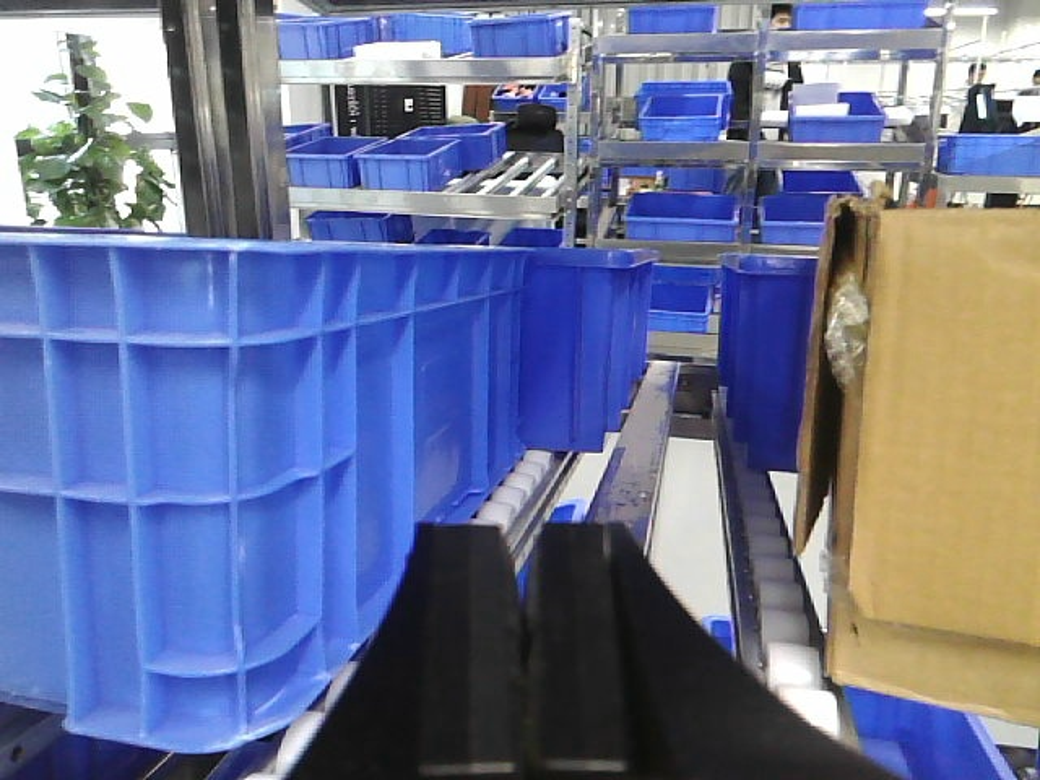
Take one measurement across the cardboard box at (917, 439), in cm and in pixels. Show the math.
Actual span ≈ 19.3 cm
Edges: (917, 212), (917, 696)
Apparent span = 696 − 212 = 484 px
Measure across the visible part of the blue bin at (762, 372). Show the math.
Actual span ≈ 17.0 cm
Edges: (758, 468), (768, 255)
Apparent span = √((768 − 758)² + (468 − 255)²) = 213 px
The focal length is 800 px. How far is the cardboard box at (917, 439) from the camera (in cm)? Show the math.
Distance = focal length × actual span / apparent span = 800 × 19.3 / 484 = 31.9 cm
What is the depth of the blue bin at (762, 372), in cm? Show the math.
Distance = focal length × actual span / apparent span = 800 × 17.0 / 213 = 63.8 cm
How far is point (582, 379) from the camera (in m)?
0.657
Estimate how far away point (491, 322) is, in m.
0.528
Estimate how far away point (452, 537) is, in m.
0.107
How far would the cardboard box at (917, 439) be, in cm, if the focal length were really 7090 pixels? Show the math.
Distance = focal length × actual span / apparent span = 7090 × 19.3 / 484 = 282.7 cm
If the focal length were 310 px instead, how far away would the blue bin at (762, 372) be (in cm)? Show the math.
Distance = focal length × actual span / apparent span = 310 × 17.0 / 213 = 24.7 cm
